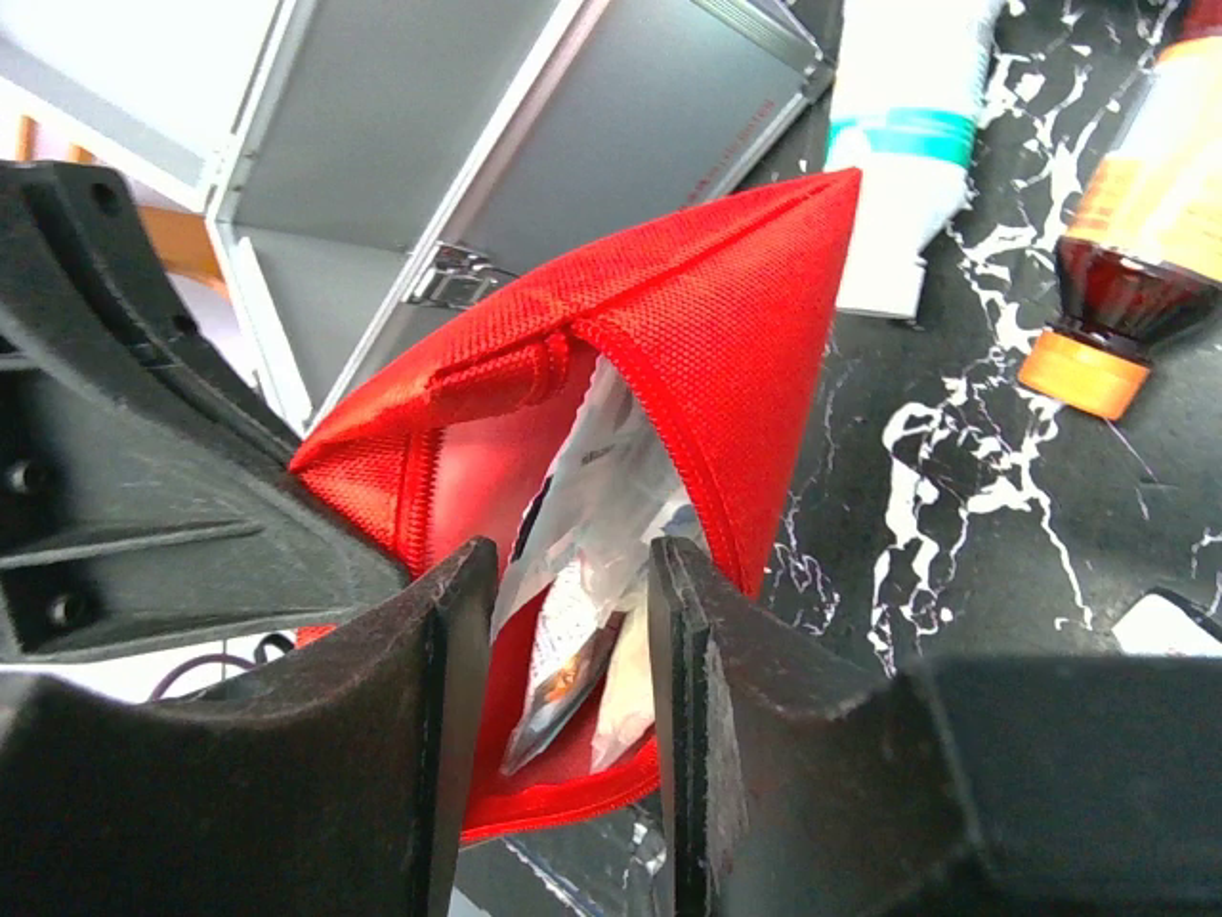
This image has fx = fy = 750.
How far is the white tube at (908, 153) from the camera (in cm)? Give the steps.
Actual size ≈ 4.1 cm
Edge pixels: (830, 143), (968, 162)
Size in pixels = √((968 - 830)² + (162 - 143)²) = 139 px
Distance from the camera = focal length × actual size / size in pixels = 750 × 4.1 / 139 = 22.1 cm
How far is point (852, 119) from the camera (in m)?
0.230
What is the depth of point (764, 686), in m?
0.072
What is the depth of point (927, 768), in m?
0.037
